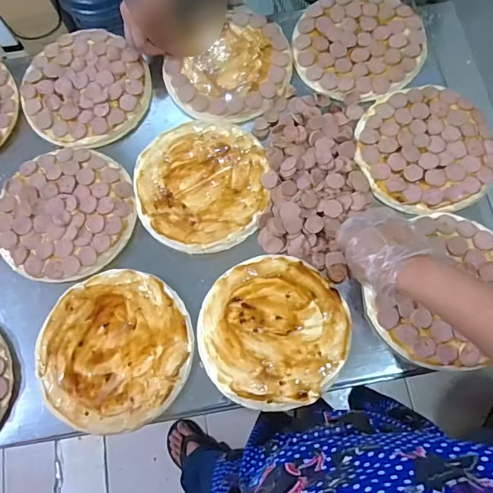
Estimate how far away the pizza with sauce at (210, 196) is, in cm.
63.7
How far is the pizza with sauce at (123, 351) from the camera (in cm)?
56.4
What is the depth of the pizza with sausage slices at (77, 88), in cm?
68.4
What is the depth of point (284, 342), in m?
0.559
